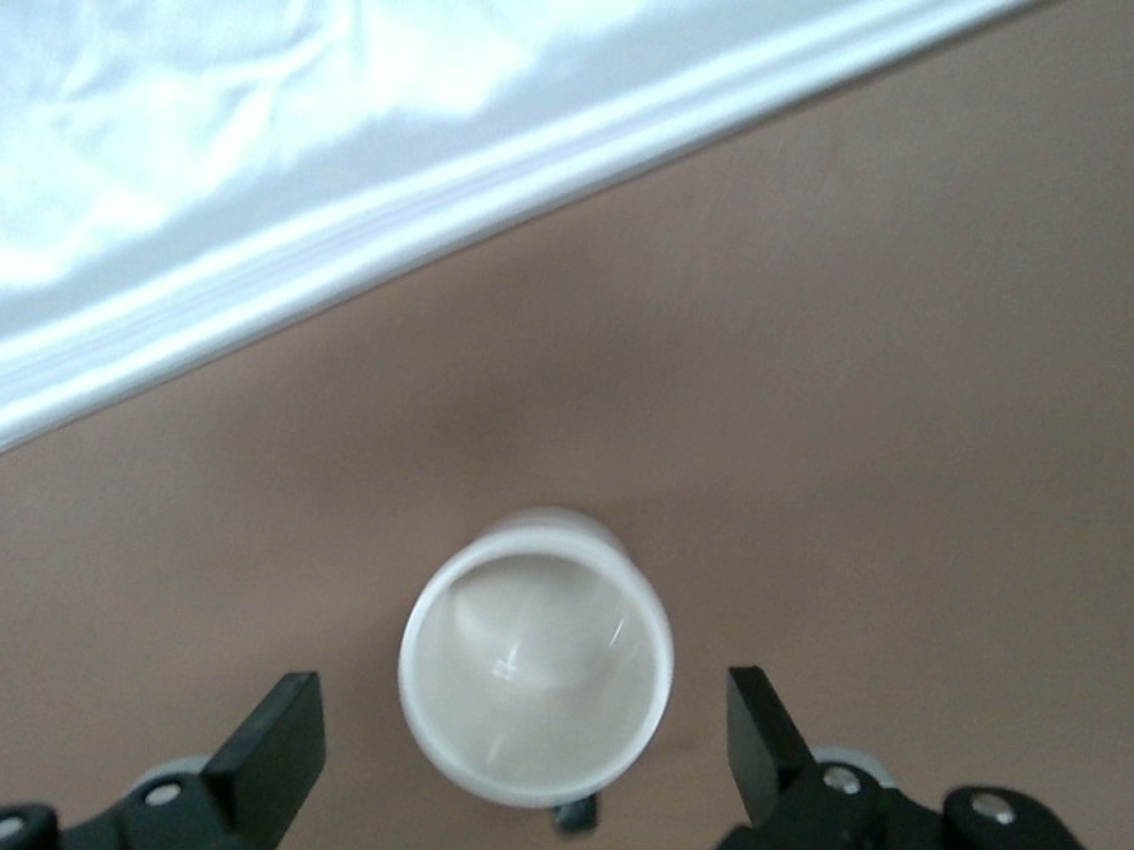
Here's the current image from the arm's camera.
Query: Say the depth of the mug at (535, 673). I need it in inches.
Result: 12.0 in.
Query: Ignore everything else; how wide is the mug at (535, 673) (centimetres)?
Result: Around 10.0 cm, I'd say.
